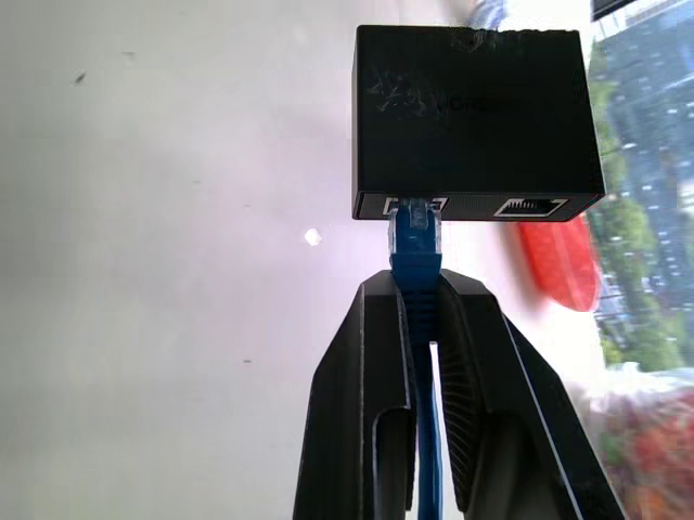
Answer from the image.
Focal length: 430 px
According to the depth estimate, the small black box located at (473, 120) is 0.093 m from the camera.
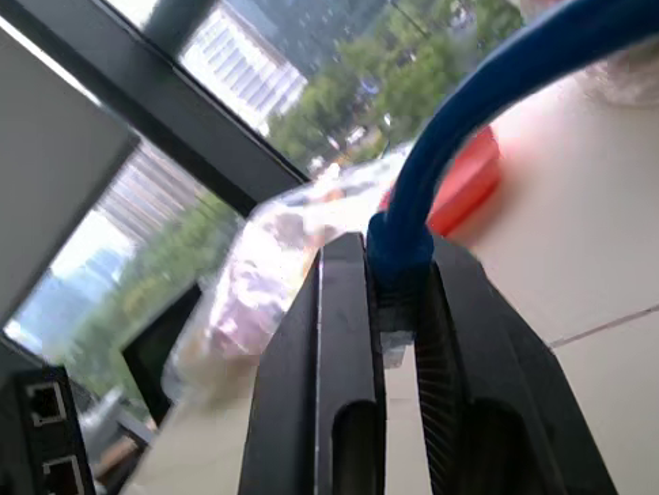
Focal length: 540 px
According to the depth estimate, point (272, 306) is 0.541 m from the camera.
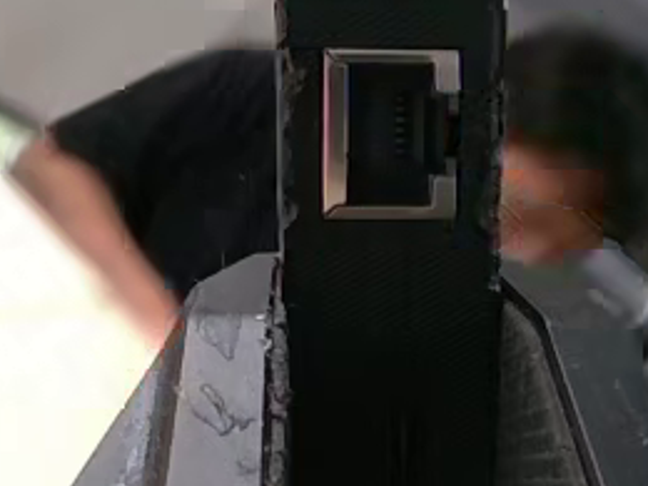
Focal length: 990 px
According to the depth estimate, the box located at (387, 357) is 0.089 m from the camera.
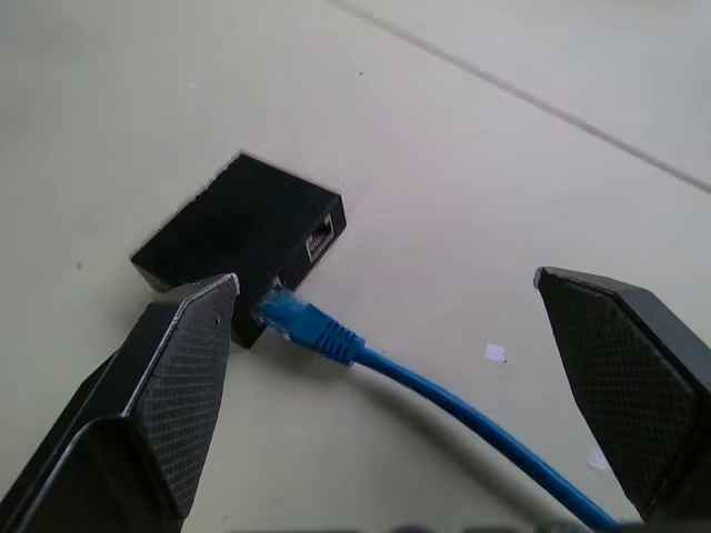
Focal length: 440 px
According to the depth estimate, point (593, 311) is 0.078 m from the camera.
